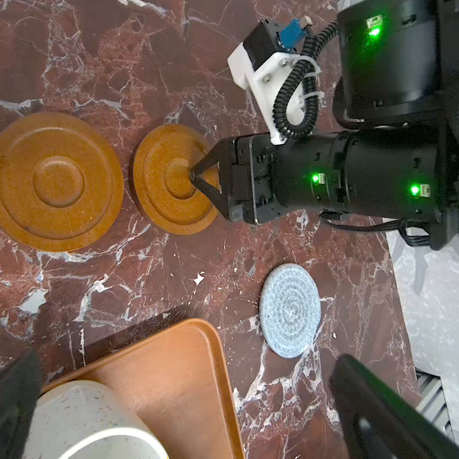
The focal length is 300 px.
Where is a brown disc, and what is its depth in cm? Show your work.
Location: (52, 176)
Edges: (53, 112), (53, 251)
Span in the image = 251 - 112 = 139 px
True span: about 10.8 cm
Depth = focal length * true span / span in the image = 300 * 10.8 / 139 = 23.3 cm
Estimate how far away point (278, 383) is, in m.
0.361
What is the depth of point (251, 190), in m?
0.235
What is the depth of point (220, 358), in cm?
30.8
